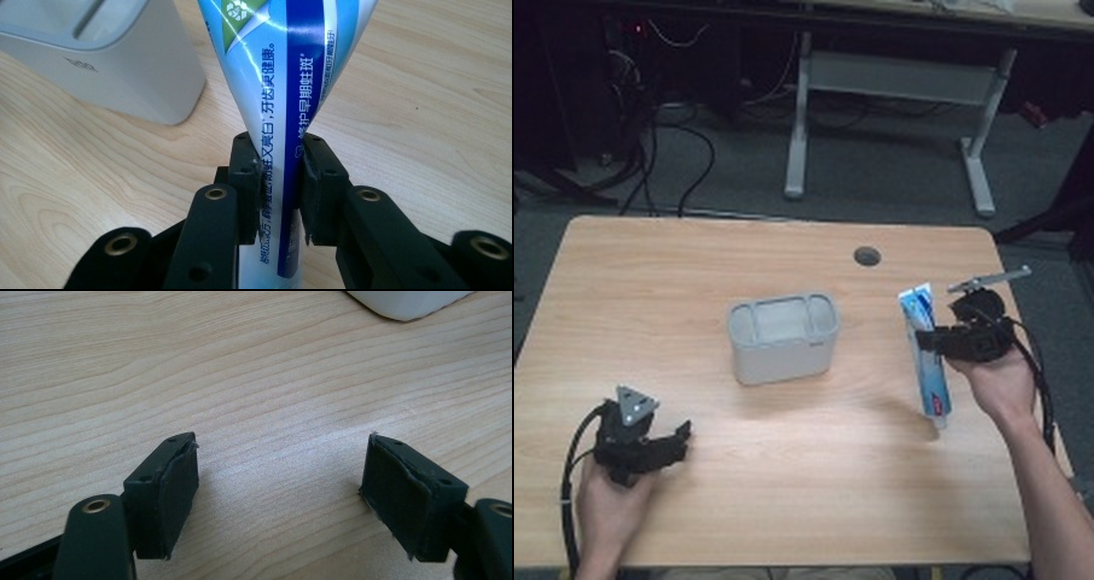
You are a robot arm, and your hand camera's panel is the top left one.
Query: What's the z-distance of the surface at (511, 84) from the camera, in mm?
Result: roughly 225 mm
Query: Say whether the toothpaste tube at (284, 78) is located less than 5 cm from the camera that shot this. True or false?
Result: false
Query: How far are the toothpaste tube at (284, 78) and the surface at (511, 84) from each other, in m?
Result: roughly 0.262 m
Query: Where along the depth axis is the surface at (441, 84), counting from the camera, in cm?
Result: roughly 23.2 cm
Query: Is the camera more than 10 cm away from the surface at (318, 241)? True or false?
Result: false
